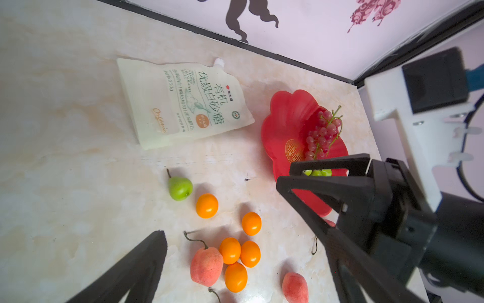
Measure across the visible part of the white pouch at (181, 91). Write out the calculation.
Real size ≈ 19.9 cm
Edges: (128, 106), (235, 78)
Apparent size = √((235 − 128)² + (106 − 78)²) = 111 px
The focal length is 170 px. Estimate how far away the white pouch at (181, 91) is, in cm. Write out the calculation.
Depth = focal length × real size / apparent size = 170 × 19.9 / 111 = 30.5 cm
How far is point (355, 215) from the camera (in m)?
0.121
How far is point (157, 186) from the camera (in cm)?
24.0
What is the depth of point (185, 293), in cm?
22.2
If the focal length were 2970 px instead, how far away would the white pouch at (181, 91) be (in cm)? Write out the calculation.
Depth = focal length × real size / apparent size = 2970 × 19.9 / 111 = 532.5 cm
